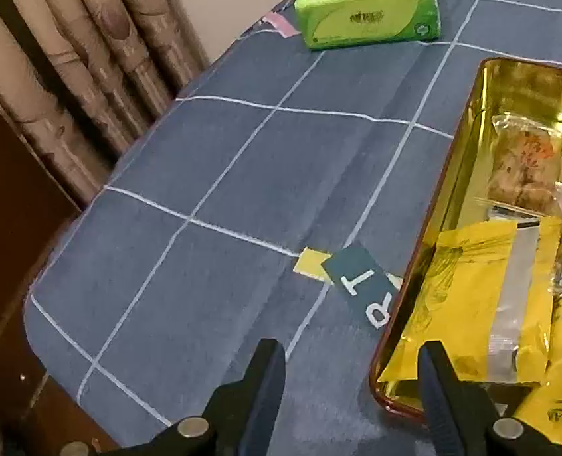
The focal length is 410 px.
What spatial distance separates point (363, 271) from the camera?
0.227m

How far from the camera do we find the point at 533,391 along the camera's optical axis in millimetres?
129

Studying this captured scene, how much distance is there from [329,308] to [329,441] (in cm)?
7.3

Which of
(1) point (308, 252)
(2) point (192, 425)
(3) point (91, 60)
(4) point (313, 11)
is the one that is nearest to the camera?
(2) point (192, 425)

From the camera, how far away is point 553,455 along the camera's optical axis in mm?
55

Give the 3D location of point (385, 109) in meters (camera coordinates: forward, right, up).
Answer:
(0.303, 0.080, 0.094)

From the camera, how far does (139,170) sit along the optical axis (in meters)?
0.361

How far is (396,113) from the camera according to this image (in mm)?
295

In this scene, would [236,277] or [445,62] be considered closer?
[236,277]

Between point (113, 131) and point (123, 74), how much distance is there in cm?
11.9

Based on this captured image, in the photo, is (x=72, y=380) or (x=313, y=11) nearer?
(x=72, y=380)

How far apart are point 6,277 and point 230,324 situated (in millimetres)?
834

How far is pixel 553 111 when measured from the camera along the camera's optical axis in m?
0.238

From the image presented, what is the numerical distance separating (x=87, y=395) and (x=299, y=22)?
14.38 inches

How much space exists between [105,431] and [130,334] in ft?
0.224

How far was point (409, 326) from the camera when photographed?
173 millimetres

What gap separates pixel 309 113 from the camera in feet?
1.079

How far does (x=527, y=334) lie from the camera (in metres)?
0.138

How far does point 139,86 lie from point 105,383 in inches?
27.01

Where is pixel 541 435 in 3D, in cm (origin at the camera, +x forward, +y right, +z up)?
(6.1, 5.0, -4.2)

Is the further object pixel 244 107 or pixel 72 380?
pixel 244 107

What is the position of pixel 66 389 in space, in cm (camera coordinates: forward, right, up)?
(24.9, -15.9, -11.2)

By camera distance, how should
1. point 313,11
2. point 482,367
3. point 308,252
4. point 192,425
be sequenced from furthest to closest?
point 313,11
point 308,252
point 482,367
point 192,425
